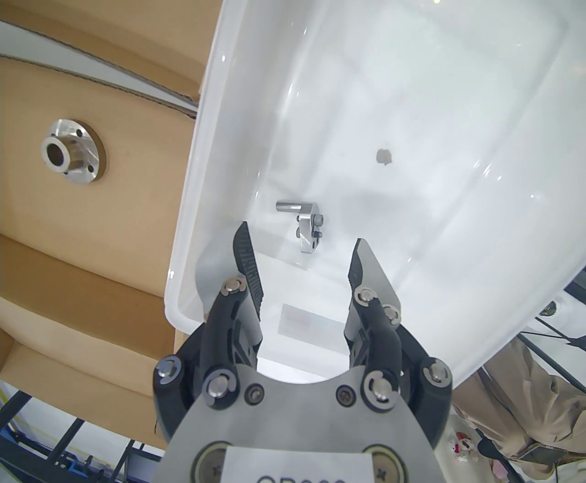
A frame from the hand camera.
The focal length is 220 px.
What's the camera's distance to the flange at (73,158)? Give it in cm. Leave out the unit.
16.6
Which one is deeper in the image, pixel (461,249) or the small bracket at (308,228)?
pixel (461,249)
How far is pixel (509,393) from me, looking through this camera? Give it in cm. Leave out the unit.
53.9
From where the camera stands, is pixel (493,346) or pixel (178,335) closer?
pixel (178,335)
Depth estimate for pixel (352,262), please. Give it in cm. Leave out the unit.
11.7
Camera-to-pixel (354,80) range? Give it in cm. Leave out the unit.
14.6
